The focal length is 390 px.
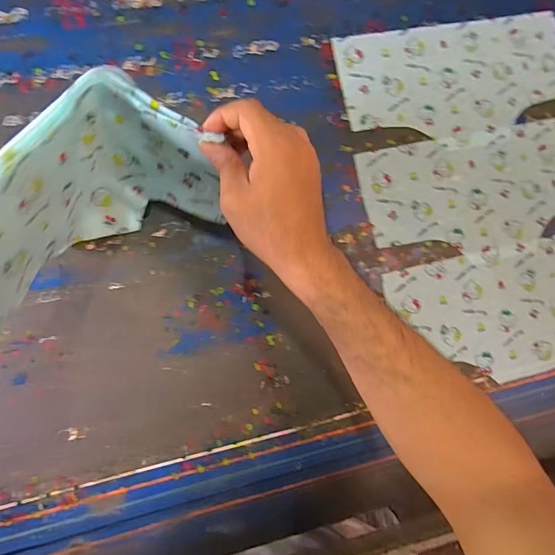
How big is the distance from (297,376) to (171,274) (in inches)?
7.42

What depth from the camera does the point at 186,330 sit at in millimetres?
440

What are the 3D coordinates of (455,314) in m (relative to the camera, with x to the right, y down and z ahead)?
(0.222, 0.048, 0.496)

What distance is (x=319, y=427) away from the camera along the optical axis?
458 mm

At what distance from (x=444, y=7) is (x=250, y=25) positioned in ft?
0.859

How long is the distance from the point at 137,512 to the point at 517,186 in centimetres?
60.6

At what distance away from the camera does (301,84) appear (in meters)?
0.490

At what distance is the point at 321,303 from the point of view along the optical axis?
302mm

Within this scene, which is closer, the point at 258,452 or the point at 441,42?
the point at 258,452

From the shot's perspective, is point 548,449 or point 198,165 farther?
point 548,449

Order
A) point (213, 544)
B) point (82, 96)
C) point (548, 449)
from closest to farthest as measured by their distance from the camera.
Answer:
1. point (82, 96)
2. point (213, 544)
3. point (548, 449)

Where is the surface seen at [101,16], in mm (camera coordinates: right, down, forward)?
(-205, -302, 455)

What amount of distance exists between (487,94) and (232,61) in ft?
1.095

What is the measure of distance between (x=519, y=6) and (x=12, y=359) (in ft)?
2.534

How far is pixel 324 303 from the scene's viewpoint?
0.302 m

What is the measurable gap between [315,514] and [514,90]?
599 millimetres

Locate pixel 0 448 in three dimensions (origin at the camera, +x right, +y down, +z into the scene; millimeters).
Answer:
(-293, 181, 398)

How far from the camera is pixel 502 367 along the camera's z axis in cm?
49.7

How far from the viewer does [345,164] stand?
0.491 m

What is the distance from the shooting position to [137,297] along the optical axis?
433 mm

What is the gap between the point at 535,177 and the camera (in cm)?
53.2

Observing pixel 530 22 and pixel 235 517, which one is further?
pixel 530 22

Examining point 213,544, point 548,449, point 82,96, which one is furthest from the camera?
point 548,449
